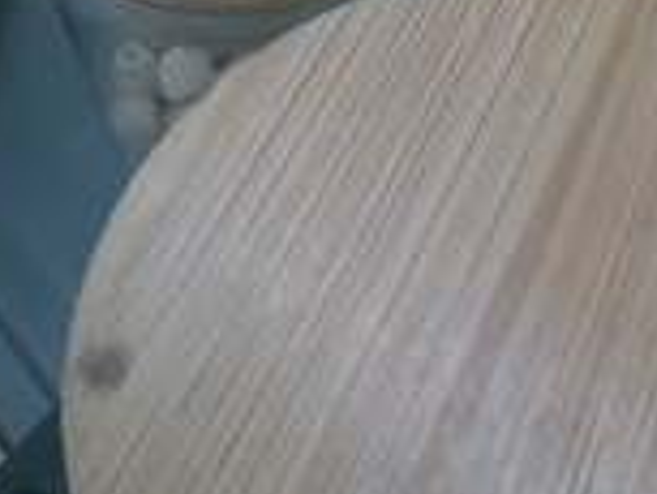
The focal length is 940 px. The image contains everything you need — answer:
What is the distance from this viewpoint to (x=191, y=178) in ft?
0.256

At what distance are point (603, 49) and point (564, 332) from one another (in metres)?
0.026

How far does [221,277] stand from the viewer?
0.074m

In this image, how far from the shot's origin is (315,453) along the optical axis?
2.61 inches

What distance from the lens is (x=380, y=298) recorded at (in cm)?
7.1

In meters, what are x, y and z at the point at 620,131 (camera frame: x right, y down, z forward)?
(0.024, -0.009, 0.075)

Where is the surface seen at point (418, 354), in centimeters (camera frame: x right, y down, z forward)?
(0.7, 0.8, 6.9)

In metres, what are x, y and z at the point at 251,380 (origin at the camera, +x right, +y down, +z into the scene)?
(-0.005, 0.010, 0.069)

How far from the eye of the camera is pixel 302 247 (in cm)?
7.4

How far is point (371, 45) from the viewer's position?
0.082 meters

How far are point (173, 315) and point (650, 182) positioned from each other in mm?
39

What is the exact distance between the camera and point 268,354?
2.76 inches

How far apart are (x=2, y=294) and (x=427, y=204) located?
0.489ft

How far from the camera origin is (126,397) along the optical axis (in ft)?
0.229

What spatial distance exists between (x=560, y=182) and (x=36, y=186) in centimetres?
16.4

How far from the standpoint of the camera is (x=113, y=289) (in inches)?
2.92

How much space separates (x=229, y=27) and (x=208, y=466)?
2.88 inches

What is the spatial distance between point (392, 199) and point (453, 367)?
15 millimetres
